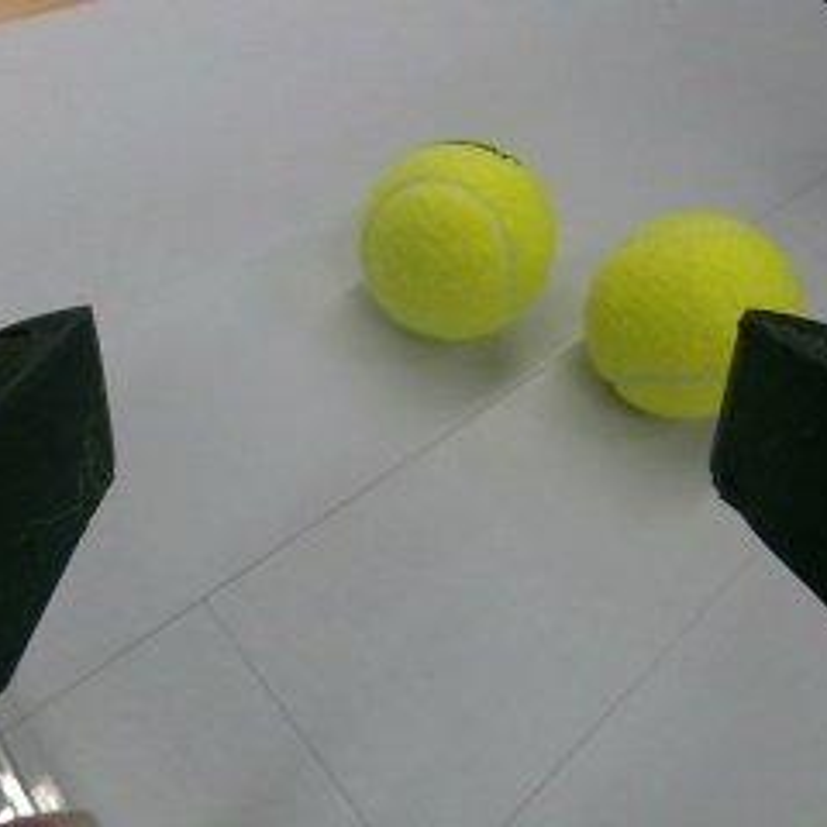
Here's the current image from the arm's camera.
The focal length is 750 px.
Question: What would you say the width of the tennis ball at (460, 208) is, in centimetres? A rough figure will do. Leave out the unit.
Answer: 6

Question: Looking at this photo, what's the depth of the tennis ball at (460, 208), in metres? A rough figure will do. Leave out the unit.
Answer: 0.23

